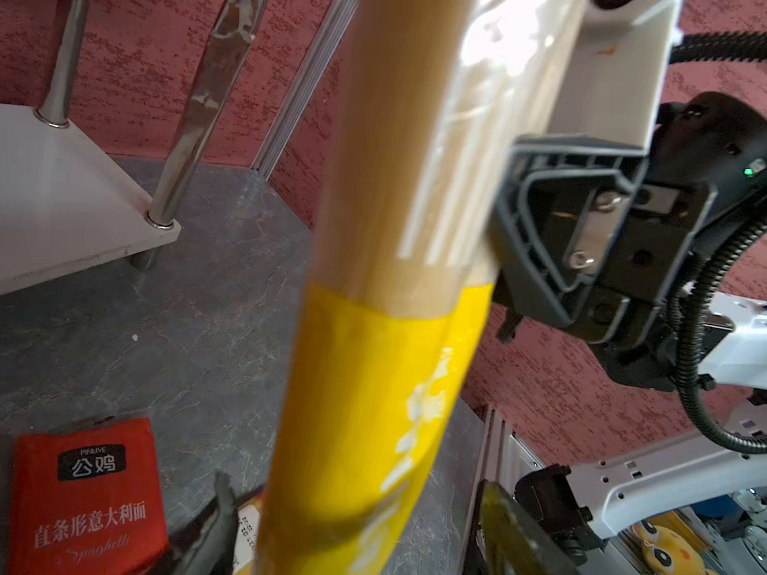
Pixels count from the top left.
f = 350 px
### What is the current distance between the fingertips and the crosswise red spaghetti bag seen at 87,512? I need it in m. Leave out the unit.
0.242

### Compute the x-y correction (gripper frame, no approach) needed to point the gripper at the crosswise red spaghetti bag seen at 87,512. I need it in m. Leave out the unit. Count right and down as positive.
(-0.181, 0.132)

